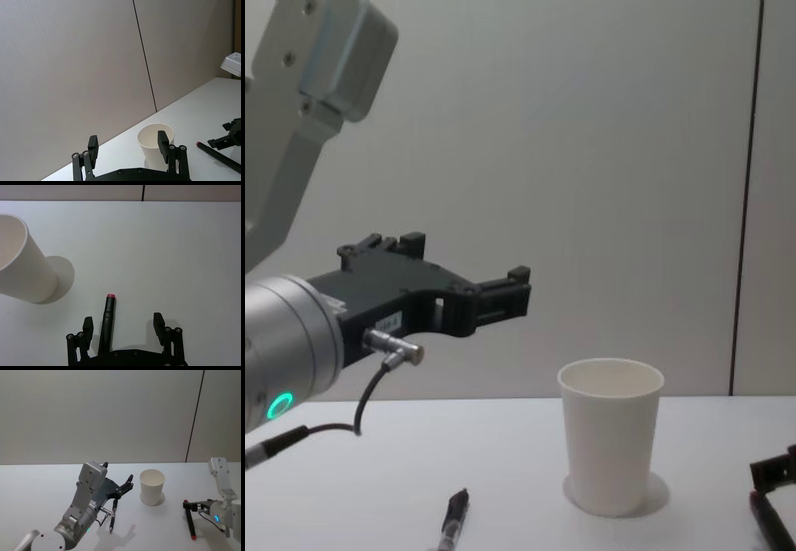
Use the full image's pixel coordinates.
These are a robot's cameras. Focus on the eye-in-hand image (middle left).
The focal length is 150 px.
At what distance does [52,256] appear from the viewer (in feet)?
0.963

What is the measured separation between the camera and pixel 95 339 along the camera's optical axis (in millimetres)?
236

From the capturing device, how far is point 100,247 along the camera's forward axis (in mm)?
301

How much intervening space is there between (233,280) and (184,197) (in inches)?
8.05

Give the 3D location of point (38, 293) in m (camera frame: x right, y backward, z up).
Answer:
(-0.125, -0.227, -0.029)

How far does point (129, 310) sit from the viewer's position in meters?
0.255

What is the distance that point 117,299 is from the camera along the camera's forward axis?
0.262m

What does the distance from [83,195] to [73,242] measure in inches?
5.06

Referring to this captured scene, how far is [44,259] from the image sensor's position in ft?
0.706

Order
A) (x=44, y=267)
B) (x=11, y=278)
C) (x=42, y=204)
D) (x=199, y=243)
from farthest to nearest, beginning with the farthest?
(x=42, y=204)
(x=199, y=243)
(x=44, y=267)
(x=11, y=278)

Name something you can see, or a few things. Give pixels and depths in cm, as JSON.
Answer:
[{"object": "plain white paper cup", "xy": [22, 264], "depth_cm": 16.9}, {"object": "slim black red-tipped pen", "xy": [106, 322], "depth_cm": 22.6}]

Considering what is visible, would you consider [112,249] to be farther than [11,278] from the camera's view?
Yes

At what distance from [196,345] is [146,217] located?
0.900ft

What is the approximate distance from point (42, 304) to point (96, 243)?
0.152 metres

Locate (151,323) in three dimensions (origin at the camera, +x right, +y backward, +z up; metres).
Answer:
(0.055, -0.248, -0.080)

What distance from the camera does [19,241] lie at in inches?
8.07

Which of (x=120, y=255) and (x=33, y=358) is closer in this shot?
(x=33, y=358)

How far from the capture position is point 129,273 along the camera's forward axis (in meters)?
0.281
